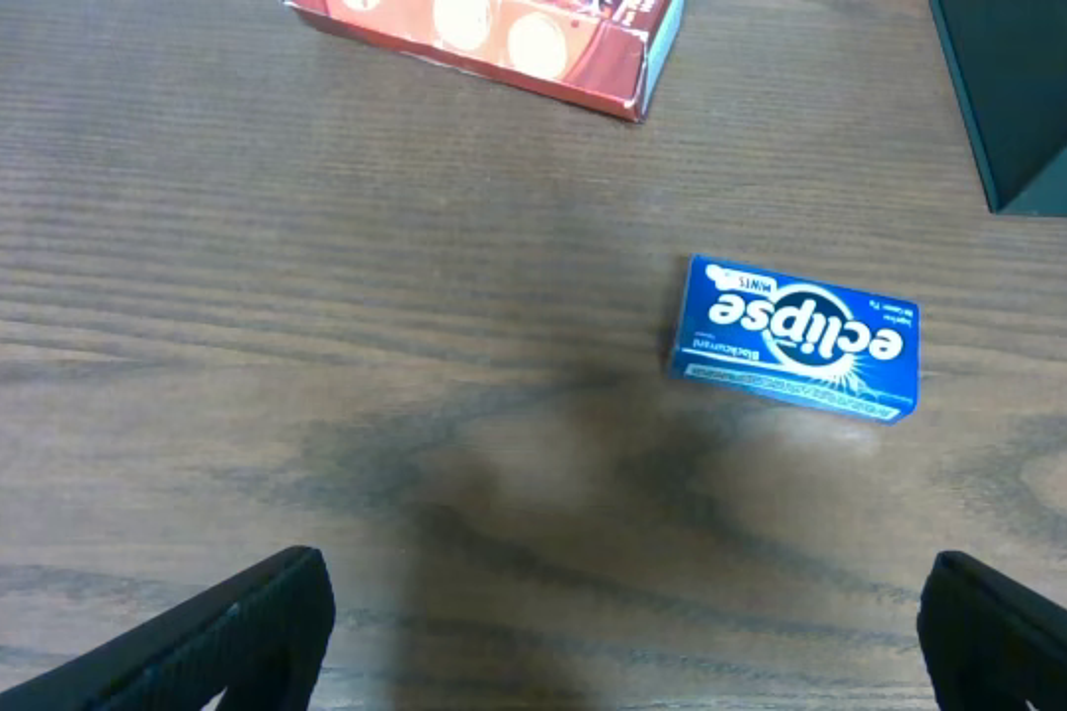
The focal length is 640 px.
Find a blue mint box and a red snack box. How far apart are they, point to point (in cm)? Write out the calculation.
Blue mint box: pixel (803, 342), depth ≈ 19.8 cm
Red snack box: pixel (579, 50), depth ≈ 22.7 cm
Difference in the image plane ≈ 12.6 cm
Depth difference = 22.7 - 19.8 = 2.9 cm
Straight-line distance = √(difference in the image plane² + depth difference²) = √(12.6² + 2.9²) = 12.9 cm
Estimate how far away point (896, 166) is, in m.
0.259
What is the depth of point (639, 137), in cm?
25.4
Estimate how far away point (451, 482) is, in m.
0.195
